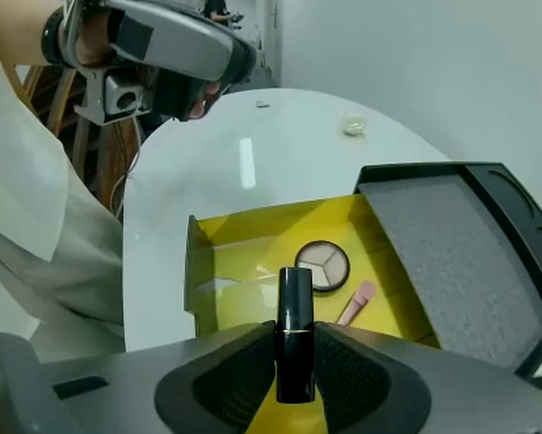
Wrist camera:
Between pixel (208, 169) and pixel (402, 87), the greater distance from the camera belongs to pixel (402, 87).
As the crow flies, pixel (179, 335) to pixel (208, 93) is 8.2 in.
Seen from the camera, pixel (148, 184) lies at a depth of 11.3 in.
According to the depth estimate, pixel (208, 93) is 5.8 in from the camera.
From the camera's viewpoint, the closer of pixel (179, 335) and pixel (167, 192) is pixel (179, 335).
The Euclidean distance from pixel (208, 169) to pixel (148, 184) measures 3.8 in.
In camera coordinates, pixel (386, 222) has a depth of 5.7 in.
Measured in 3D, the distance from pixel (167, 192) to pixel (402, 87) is 24.0 in.
